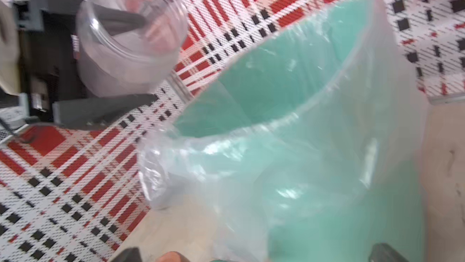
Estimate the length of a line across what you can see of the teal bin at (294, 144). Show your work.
True size ~ 28.5 cm
Edges: (231, 64), (398, 251)
Size in the image = sqrt((398 - 231)**2 + (251 - 64)**2) = 251 px
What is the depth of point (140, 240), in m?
0.659
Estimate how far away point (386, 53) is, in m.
0.153
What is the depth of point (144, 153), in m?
0.205
